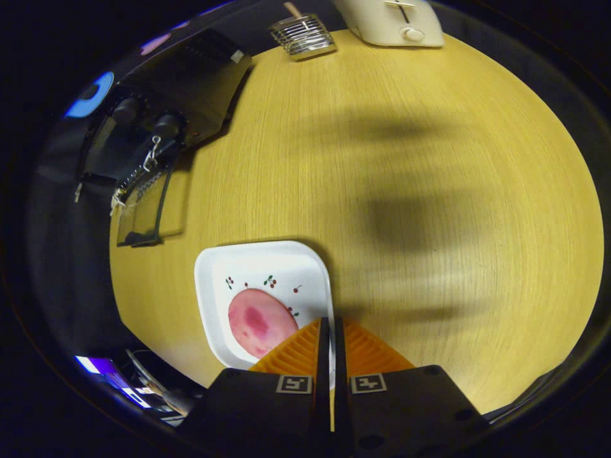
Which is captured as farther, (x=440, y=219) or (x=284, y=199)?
(x=284, y=199)

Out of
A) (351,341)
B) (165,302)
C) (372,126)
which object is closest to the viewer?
(351,341)

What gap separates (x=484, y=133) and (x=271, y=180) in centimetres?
20.5

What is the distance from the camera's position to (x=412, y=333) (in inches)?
5.11

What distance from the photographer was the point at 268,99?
21.3 centimetres

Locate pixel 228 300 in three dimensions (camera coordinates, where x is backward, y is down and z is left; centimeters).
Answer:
(-19.8, 8.4, 8.3)

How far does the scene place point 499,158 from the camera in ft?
0.344

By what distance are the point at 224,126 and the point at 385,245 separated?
10.50 inches

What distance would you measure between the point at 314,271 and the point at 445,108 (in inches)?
8.13

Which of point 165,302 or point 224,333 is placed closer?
point 224,333

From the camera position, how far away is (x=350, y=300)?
0.155 meters

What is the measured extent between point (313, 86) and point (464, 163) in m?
0.188

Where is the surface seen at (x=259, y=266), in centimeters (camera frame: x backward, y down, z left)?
(-18.4, 3.9, 4.3)

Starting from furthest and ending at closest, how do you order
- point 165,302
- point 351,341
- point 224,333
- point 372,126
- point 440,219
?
point 165,302 → point 224,333 → point 372,126 → point 440,219 → point 351,341

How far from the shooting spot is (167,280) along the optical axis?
0.929 ft

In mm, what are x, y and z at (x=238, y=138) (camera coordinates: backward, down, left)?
(-225, -126, 86)

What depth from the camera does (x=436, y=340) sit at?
12.0 centimetres

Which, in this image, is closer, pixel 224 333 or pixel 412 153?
pixel 412 153

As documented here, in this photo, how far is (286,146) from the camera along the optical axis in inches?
7.54

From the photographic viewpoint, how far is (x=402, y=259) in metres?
0.140

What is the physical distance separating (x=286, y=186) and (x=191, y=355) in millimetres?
366

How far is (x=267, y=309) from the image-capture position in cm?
17.3

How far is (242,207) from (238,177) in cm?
4.1
